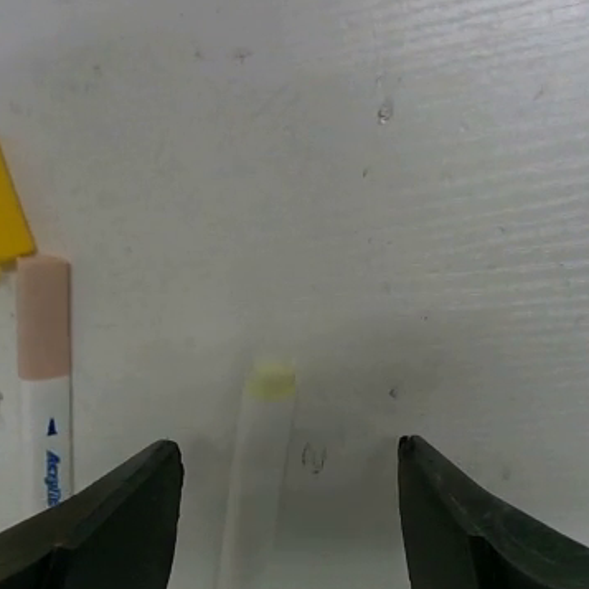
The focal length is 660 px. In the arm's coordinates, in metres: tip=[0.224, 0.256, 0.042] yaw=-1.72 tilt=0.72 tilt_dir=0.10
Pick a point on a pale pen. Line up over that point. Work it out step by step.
Pale pen: at (246, 513)
Going straight down, the gripper lands at: (303, 434)
Error right in the image ≈ -0.016 m
Error up in the image ≈ -0.023 m
Image right, in the arm's axes = (cos(yaw), sin(yaw)) = (cos(-1.72), sin(-1.72)) = (-0.149, -0.989)
Image up, in the arm's axes = (-sin(yaw), cos(yaw)) = (0.989, -0.149)
Move = error right × image right + error up × image up = -0.016 × (-0.149, -0.989) + (-0.023) × (0.989, -0.149) = (-0.020, 0.019) m
New position = tip + move = (0.224, 0.256) + (-0.020, 0.019) = (0.204, 0.275) m
Distance to move = √((-0.020)² + 0.019²) = 0.028 m
Lined up already (within 0.02 m)? 0.028 ≥ 0.02, so no
